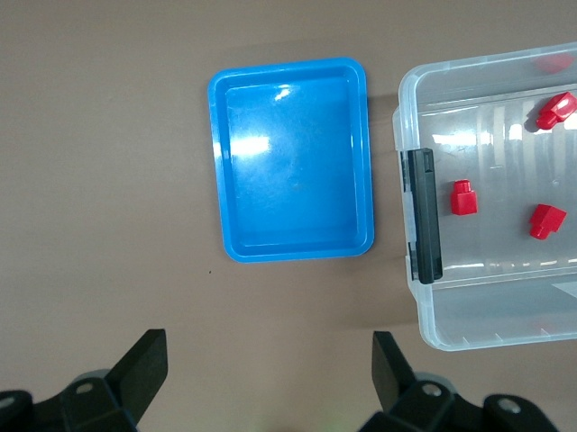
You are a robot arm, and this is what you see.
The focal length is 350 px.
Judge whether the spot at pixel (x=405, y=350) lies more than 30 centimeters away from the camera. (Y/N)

Y.

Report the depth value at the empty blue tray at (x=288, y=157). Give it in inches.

24.3 inches.

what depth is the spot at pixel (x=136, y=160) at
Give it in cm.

63.1 centimeters.

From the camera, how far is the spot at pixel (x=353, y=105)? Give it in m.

0.589 meters.

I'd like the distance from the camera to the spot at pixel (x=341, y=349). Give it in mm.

664 millimeters.

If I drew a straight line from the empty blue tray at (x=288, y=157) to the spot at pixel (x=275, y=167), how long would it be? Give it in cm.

3.0 centimeters.

